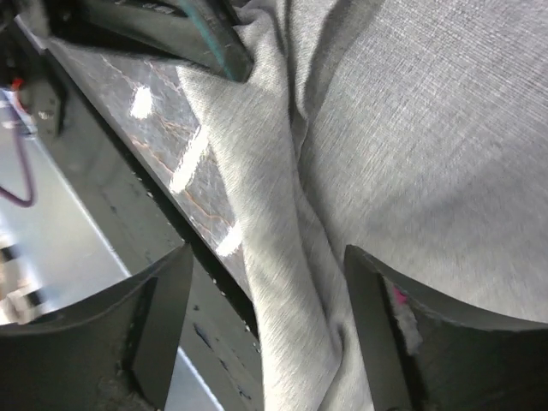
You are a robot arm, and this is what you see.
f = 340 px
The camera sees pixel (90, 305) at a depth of 8.3 centimeters.
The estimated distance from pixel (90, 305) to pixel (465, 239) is 13.7 centimeters.
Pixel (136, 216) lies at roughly 30.3 centimeters from the camera.
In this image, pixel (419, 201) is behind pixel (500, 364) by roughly 9.1 centimeters.
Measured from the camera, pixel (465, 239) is 13.7 centimeters away.
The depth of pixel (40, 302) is 64.9 centimeters.
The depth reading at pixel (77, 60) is 28.3 centimeters.
